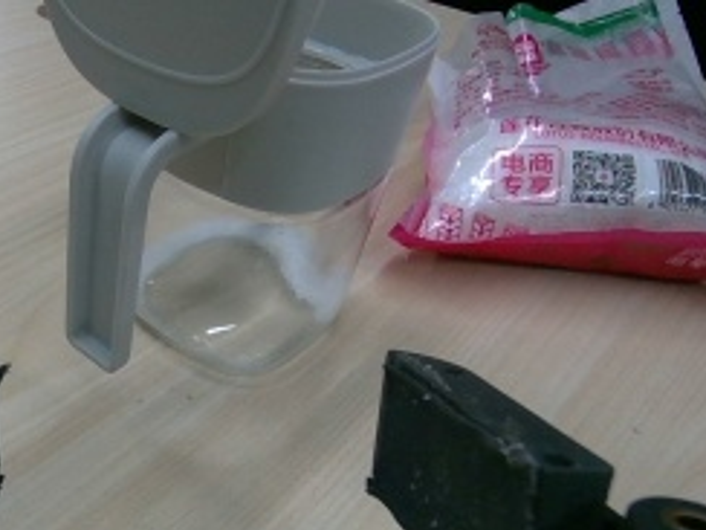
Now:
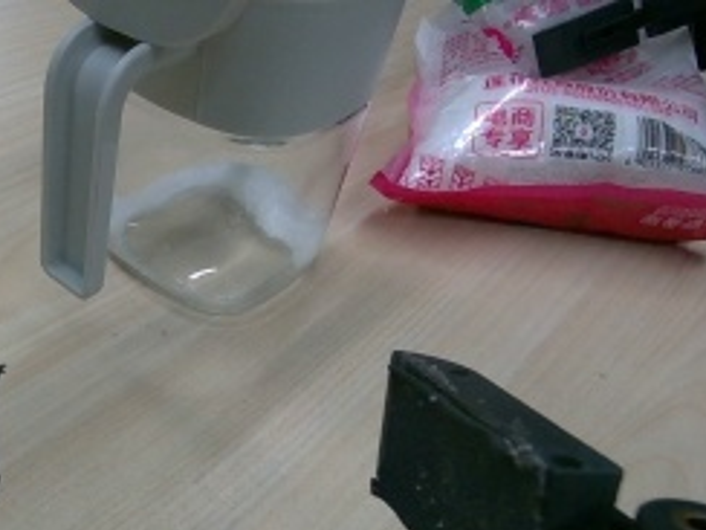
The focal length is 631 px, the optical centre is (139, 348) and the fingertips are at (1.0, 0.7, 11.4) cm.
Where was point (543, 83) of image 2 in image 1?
[560, 127]
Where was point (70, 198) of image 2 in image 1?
[97, 276]
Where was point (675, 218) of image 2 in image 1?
[702, 259]
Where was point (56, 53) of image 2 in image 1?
[83, 136]
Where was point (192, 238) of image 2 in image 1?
[213, 295]
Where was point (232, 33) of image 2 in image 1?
[259, 115]
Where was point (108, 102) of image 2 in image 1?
[136, 190]
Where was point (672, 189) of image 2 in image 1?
[697, 232]
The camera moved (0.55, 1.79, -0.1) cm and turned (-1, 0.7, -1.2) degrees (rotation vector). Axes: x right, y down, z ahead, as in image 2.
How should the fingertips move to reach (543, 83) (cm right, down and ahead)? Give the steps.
Same point in image 1: (560, 127)
Lens distortion: small
With the camera's turn undone = (560, 127) rotated by (1, -0.7, 1.2) degrees = (556, 125)
Disparity in y = 125 − 83 = 42 px
Pixels from centre = 125 − 348 = -223 px
Depth = (focal length × move down − pixels from centre × move ahead) ÷ disparity = (631 × 1.79 − (-223) × (-0.1)) ÷ 42 = (1129.49 − 22.3) ÷ 42 = 1107.19 ÷ 42 = 26.4 cm
Right of the camera ≈ 17.1 cm
Down from the camera ≈ -11.2 cm
From the fingertips = (right, down, depth) − fingertips = (17.1, -11.2, 26.4) − (1.0, 0.7, 11.4) = (16.1, -11.9, 15.0) cm
Between the fingers? no
